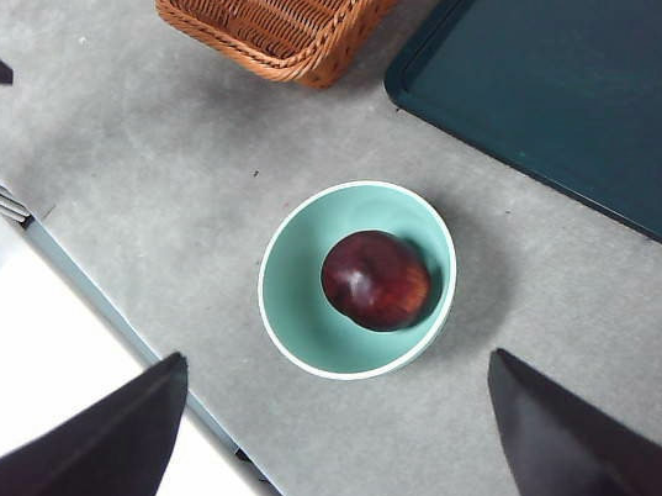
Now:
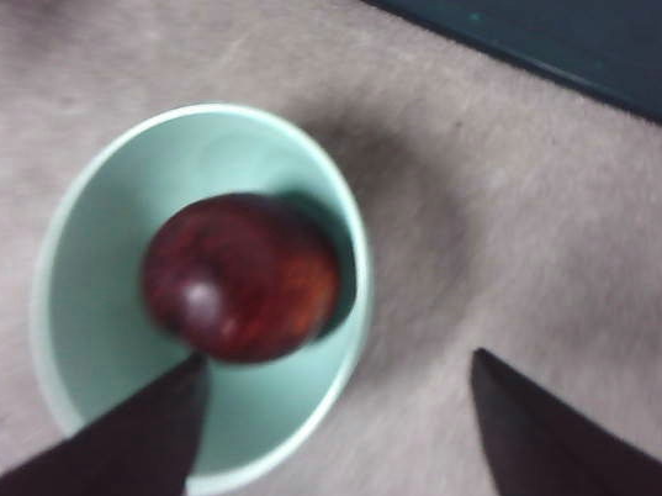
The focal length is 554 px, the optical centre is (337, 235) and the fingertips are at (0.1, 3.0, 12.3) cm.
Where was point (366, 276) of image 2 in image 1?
[450, 284]
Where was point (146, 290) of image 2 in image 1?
[326, 276]
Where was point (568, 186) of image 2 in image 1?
[570, 253]
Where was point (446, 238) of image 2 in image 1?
[496, 276]
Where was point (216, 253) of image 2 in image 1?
[370, 257]
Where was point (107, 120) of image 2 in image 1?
[280, 188]
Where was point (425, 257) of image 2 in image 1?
[482, 286]
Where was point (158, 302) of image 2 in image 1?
[334, 281]
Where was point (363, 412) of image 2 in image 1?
[434, 373]
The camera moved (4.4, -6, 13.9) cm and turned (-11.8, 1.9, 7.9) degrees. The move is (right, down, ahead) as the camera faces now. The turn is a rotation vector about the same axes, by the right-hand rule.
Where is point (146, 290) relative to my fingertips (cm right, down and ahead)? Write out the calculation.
In image 1: (326, 276)
Lens distortion: small
Without the rotation = (326, 276) rotated by (11.8, -1.9, -7.9) degrees = (305, 164)
Parallax in x = 305 − 146 = 159 px
Pixels from centre = 305 − 337 = -32 px
Depth = (focal length × move right − pixels from centre × move ahead) / parallax = (554 × 4.4 − (-32) × 13.9) / 159 = (2437.6 − (-444.8)) / 159 = 2882.4 / 159 = 18.1 cm
Right of the camera = (x − centre x) × depth / focal length = (146 − 337) × 18.1 / 554 = -6.2 cm
Down from the camera = (y − centre y) × depth / focal length = (290 − 235) × 18.1 / 554 = 1.8 cm
Offset = (right, down, depth) − fingertips = (-6.2, 1.8, 18.1) − (0.1, 3.0, 12.3) = (-6.3, -1.2, 5.8) cm
If I closed now, would that point be between the fingertips? no
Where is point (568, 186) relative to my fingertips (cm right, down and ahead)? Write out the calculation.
In image 1: (570, 253)
Lens distortion: small
Without the rotation = (570, 253) rotated by (11.8, -1.9, -7.9) degrees = (546, 107)
Parallax in y = 107 − 186 = -79 px
Pixels from centre = 107 − 235 = -128 px
Depth = (focal length × move down − pixels from centre × move ahead) / parallax = (554 × (-6) − (-128) × 13.9) / (-79) = (-3324 − (-1779.2)) / (-79) = -1544.8 / (-79) = 19.6 cm
Right of the camera = (x − centre x) × depth / focal length = (568 − 337) × 19.6 / 554 = 8.2 cm
Down from the camera = (y − centre y) × depth / focal length = (186 − 235) × 19.6 / 554 = -1.7 cm
Offset = (right, down, depth) − fingertips = (8.2, -1.7, 19.6) − (0.1, 3.0, 12.3) = (8.1, -4.7, 7.3) cm
If I closed now, would that point be between the fingertips? no
